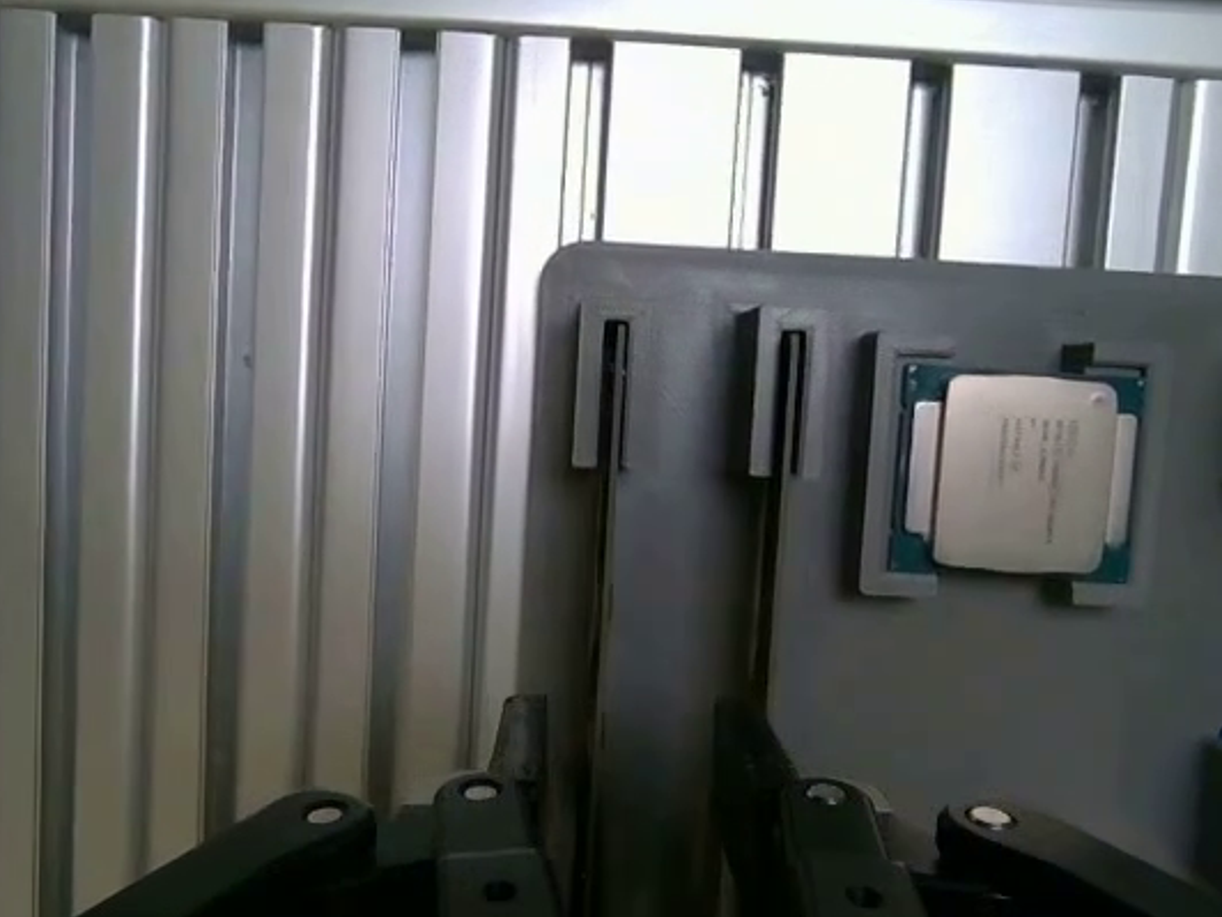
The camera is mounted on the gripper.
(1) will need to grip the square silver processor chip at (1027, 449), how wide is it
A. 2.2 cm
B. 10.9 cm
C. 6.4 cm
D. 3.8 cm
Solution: D.
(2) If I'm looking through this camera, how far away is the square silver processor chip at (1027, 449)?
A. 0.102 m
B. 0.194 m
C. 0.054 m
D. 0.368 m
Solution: B.
